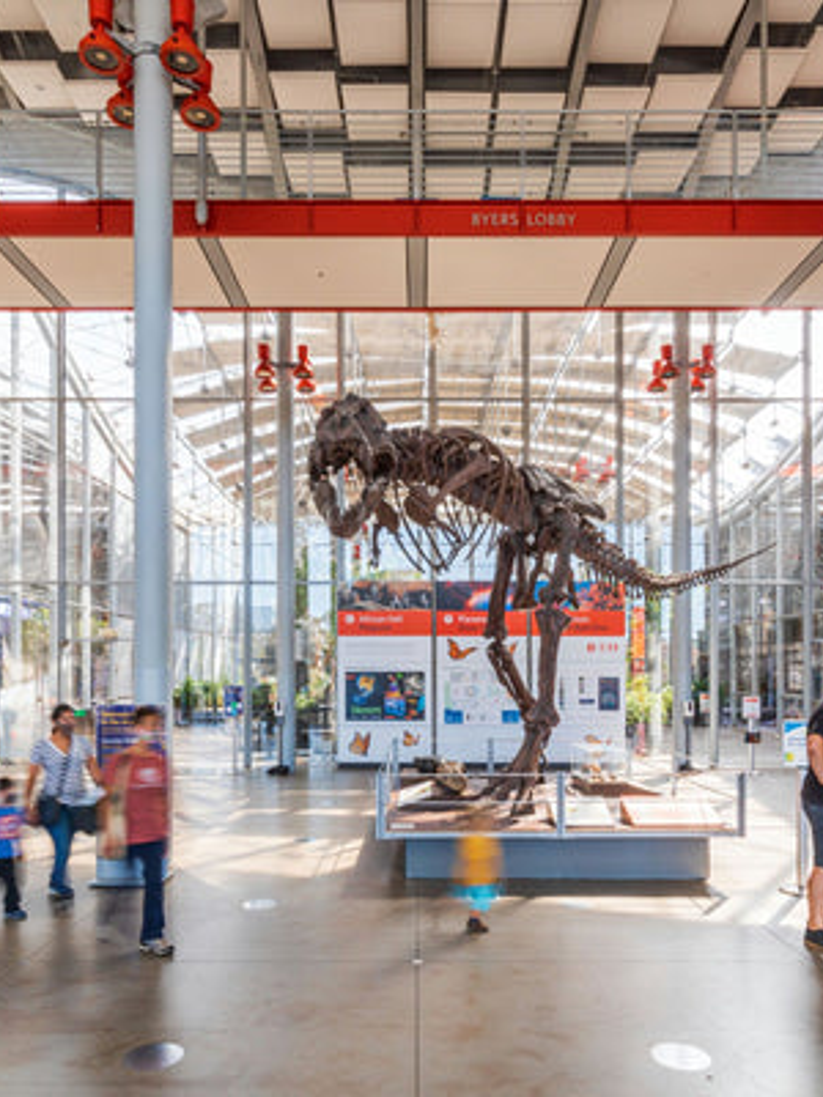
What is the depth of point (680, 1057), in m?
4.414
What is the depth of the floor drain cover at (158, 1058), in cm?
442.2
